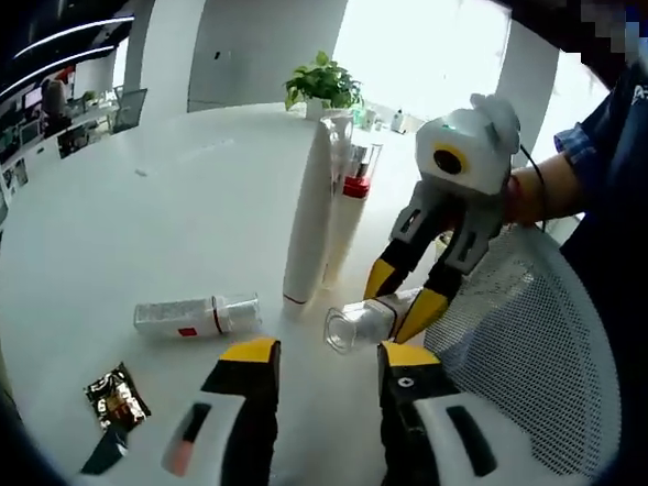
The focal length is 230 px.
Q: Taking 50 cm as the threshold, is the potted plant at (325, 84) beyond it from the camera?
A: Yes
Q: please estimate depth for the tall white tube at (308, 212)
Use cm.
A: Roughly 13.8 cm.
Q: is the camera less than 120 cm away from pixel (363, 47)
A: No
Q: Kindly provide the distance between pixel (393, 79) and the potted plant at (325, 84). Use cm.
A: Approximately 155.7 cm.
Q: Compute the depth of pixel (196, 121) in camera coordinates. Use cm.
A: Its depth is about 76.3 cm.
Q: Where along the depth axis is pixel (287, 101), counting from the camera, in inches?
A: Pixel (287, 101) sits about 42.3 in away.
